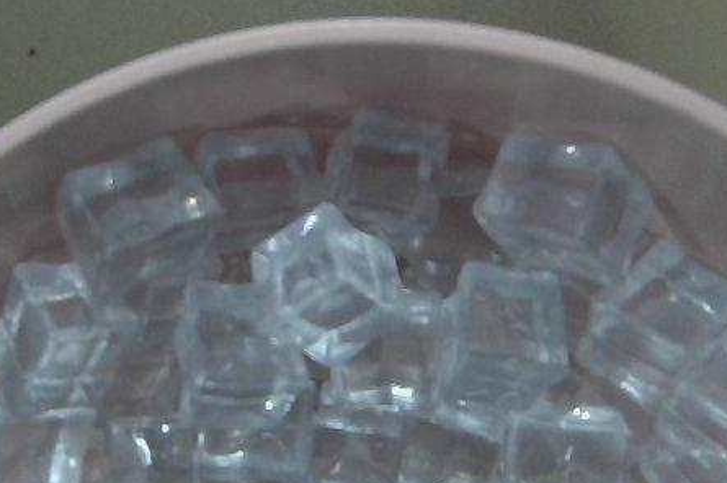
open gripper how much for the ice near [566, 206]?
Answer:
2.9 centimeters.
